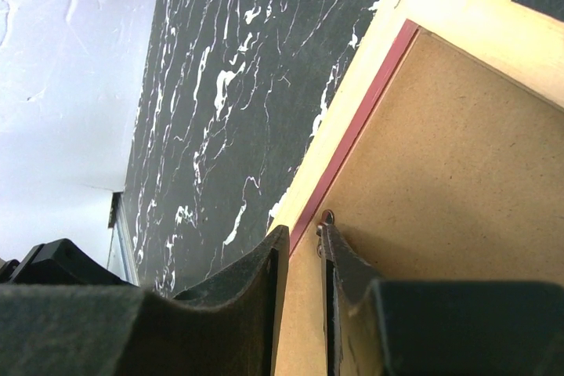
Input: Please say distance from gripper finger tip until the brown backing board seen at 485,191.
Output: 3.0 inches
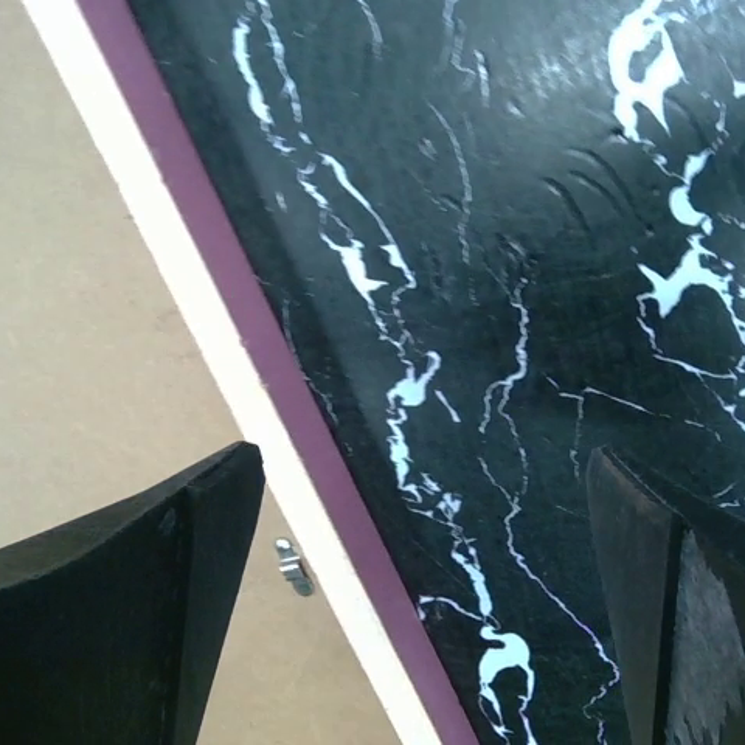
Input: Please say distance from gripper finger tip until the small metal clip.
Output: 4.2 inches
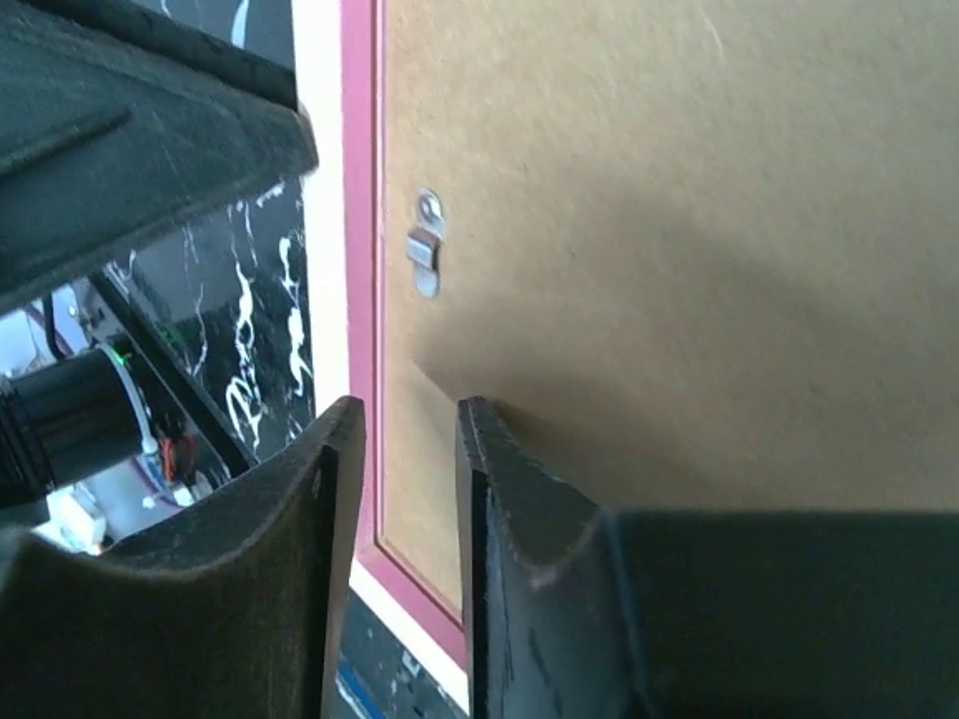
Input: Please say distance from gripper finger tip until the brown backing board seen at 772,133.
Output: 3.5 inches
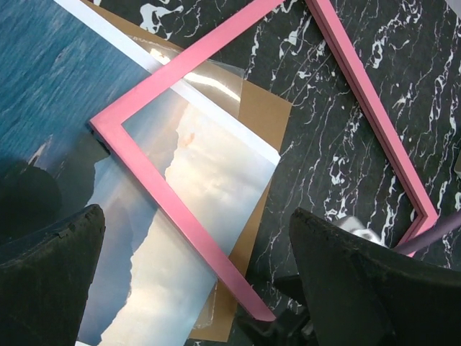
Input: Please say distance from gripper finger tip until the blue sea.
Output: 9.3 inches
